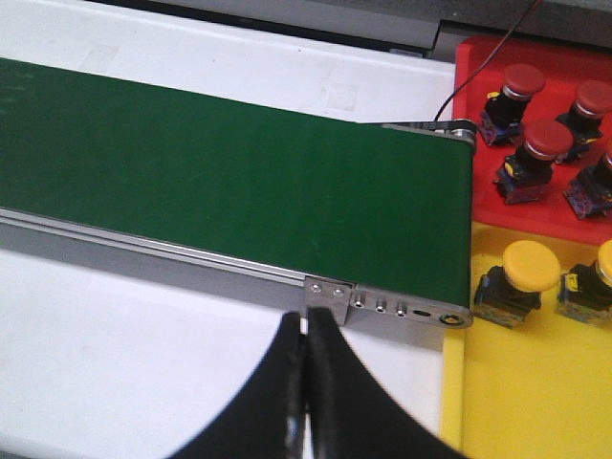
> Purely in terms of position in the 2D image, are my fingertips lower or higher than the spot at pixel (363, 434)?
Higher.
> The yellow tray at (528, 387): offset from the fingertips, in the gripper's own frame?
Right by 16.0 centimeters; down by 16.6 centimeters; forward by 18.5 centimeters.
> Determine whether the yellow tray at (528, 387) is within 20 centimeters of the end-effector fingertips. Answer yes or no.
No.
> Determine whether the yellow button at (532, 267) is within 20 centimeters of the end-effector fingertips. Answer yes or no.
No.
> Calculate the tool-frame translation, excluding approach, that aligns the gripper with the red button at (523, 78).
Right by 19.0 centimeters; up by 3.9 centimeters.
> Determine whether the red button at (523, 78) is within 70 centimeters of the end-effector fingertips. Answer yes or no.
Yes.
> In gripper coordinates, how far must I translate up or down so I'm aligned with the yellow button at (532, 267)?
Down by 7.0 centimeters.
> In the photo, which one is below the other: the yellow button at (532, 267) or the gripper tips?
The gripper tips.
